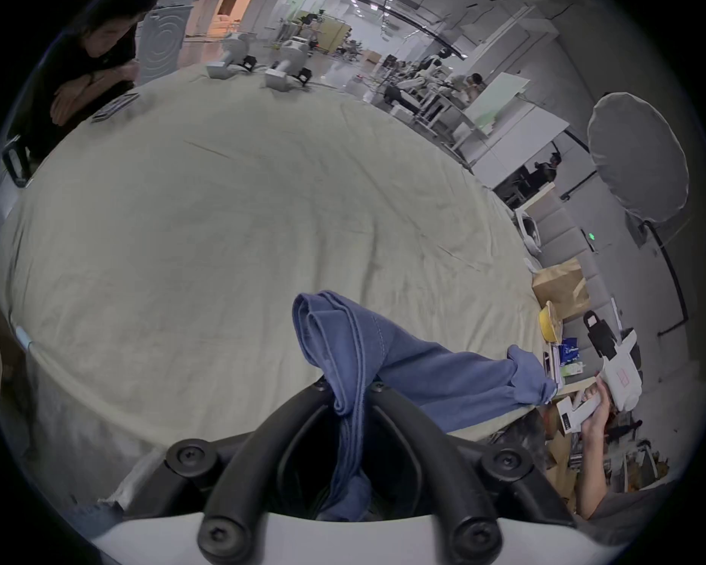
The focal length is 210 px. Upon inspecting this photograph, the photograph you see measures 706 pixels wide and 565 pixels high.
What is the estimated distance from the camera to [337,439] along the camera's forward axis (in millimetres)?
82

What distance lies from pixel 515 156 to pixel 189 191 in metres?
3.421

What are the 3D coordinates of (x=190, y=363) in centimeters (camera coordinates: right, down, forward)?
(-14.0, 7.0, 14.1)

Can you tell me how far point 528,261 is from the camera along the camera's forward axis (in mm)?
781

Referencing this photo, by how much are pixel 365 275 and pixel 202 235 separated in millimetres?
198

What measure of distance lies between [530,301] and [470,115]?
4147 mm

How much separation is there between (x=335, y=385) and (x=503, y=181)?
3.241m

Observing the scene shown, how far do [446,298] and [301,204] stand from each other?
269mm

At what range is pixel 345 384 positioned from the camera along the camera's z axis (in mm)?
93

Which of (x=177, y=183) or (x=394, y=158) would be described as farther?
(x=394, y=158)

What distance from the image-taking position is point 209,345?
157 millimetres

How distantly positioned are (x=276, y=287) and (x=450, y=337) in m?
0.259

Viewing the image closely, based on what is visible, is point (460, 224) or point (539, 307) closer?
point (460, 224)

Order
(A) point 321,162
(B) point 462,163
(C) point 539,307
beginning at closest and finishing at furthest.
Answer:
(A) point 321,162, (C) point 539,307, (B) point 462,163

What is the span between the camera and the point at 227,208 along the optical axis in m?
0.217

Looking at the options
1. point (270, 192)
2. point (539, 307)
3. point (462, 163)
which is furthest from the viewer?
point (462, 163)

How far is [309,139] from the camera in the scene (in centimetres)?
35.7

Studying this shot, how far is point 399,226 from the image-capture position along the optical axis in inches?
13.99

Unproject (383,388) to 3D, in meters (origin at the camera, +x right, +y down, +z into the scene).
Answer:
(0.014, 0.048, 0.088)

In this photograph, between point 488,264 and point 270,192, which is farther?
point 488,264

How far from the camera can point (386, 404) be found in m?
0.077

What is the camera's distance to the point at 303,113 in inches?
16.08

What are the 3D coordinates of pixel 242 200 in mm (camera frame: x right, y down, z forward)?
(-137, -102, 231)
